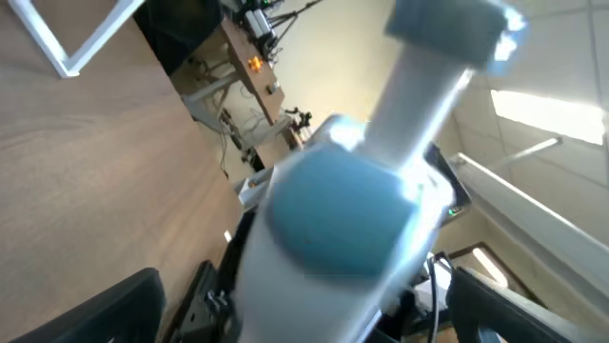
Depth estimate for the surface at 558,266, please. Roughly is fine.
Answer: The depth is 290 centimeters.
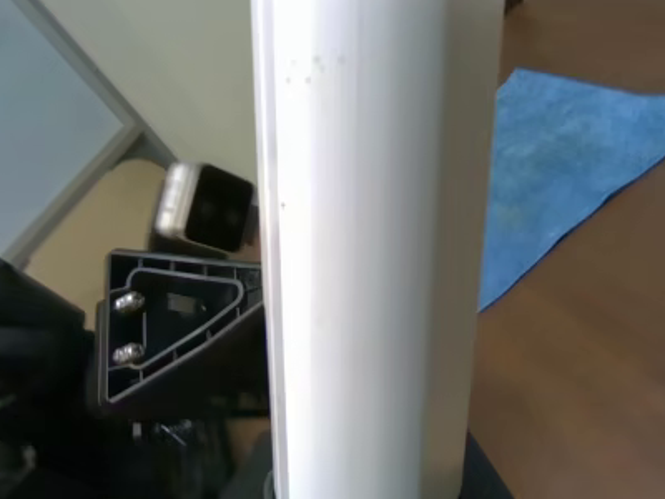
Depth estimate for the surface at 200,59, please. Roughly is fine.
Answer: The depth is 157 centimeters.
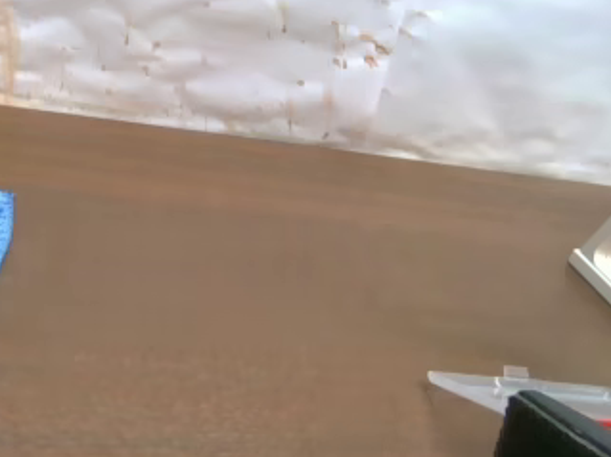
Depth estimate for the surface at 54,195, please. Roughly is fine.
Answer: The depth is 45 centimeters.
